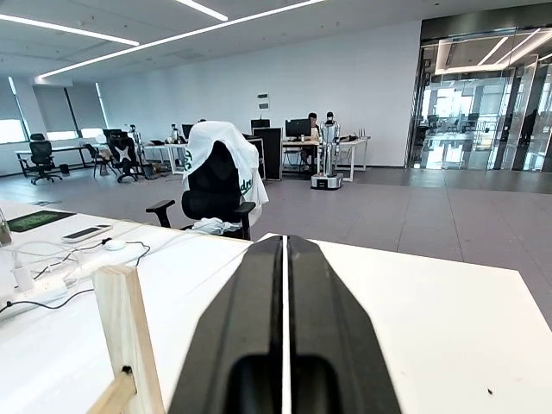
1. How far away from the viewer does the spot at (42, 396) sit (mm)? Roughly is fine. Say it as you would aloud.
three hundred sixty-three millimetres
2. What's the distance to the spot at (228, 287) from the camera position (mm)? Roughly is fine. Say it as you would aloud.
sixty-eight millimetres
3. Roughly how far is the spot at (232, 138) from the spot at (42, 396) in the actual scene (mm)? Roughly is fine. Say it as you would aloud.
one thousand four hundred eighty-eight millimetres
4. Could you estimate how far the spot at (9, 350) is from the camera (mm)? Roughly is fine. Say it as you would aloud.
four hundred thirty-nine millimetres
5. Tell me how much more distant the spot at (87, 241) is than the spot at (90, 279). (Unit: mm) Roughly is fine. Say it as you would aloud.
two hundred ten millimetres
6. Would the spot at (232, 138) be farther from the viewpoint than the spot at (417, 260)?
yes
